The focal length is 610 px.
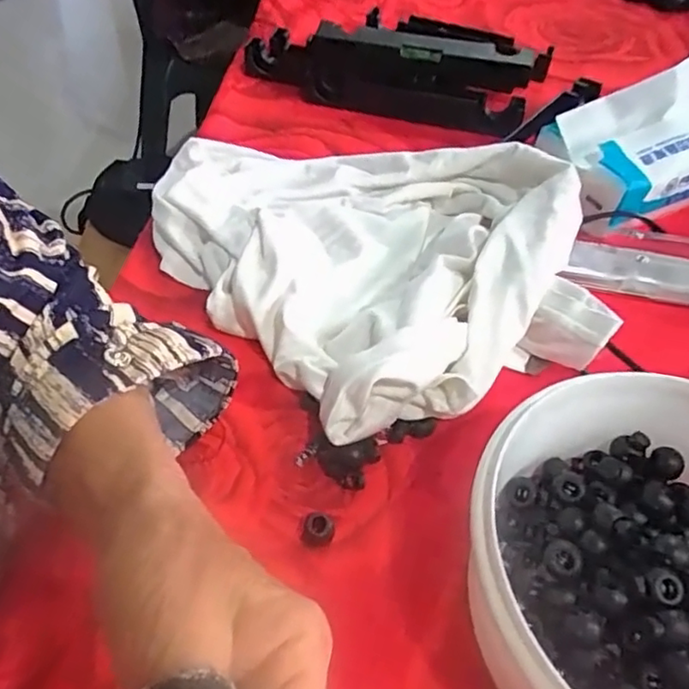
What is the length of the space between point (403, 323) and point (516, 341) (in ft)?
0.255

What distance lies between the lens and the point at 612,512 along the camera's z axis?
276 mm

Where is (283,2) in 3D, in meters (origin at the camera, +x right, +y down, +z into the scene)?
(-0.068, -0.378, 0.654)

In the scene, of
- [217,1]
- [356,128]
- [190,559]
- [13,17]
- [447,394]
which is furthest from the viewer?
[13,17]

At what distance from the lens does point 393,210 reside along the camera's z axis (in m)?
0.431

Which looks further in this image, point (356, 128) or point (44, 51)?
point (44, 51)

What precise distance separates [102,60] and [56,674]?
7.058 ft

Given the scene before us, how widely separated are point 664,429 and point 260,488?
19.8 cm

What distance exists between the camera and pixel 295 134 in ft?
1.717

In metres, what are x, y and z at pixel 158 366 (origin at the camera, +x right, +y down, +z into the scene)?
(-0.086, 0.009, 0.283)

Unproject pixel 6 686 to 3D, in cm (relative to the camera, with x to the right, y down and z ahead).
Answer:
(-13.4, 13.4, 24.9)

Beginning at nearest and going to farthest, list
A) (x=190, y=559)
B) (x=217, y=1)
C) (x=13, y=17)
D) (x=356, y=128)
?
(x=190, y=559) → (x=356, y=128) → (x=217, y=1) → (x=13, y=17)

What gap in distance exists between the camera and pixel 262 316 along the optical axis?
0.342m

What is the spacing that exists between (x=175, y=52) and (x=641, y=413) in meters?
0.897

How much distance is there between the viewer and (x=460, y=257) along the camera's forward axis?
0.374 metres

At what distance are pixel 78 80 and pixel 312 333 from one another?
2.031m

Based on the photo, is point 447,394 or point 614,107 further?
point 614,107

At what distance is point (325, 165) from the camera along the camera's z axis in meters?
0.451

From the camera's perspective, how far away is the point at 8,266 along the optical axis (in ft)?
0.929

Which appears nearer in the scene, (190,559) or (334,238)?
(190,559)

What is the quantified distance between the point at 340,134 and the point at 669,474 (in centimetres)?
37.7

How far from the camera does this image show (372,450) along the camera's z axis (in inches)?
12.83

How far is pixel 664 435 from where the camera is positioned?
296mm
